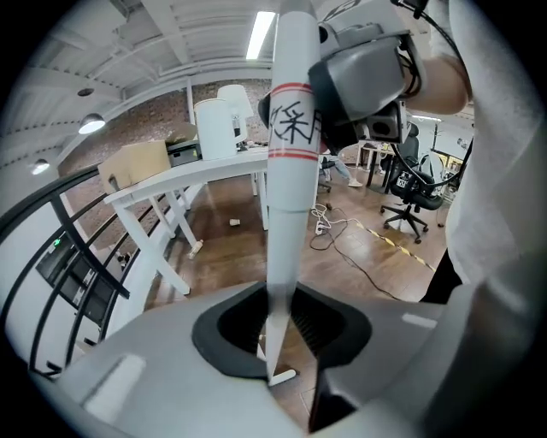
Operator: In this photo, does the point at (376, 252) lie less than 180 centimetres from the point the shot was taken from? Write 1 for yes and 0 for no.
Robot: 1
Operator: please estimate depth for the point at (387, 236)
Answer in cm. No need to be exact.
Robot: roughly 106 centimetres
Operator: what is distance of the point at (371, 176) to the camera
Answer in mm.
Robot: roughly 2102 millimetres
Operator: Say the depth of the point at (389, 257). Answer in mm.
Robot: roughly 854 millimetres
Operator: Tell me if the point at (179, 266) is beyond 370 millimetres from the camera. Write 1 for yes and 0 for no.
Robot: 1
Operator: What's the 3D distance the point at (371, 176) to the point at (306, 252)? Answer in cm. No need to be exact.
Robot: roughly 221 centimetres
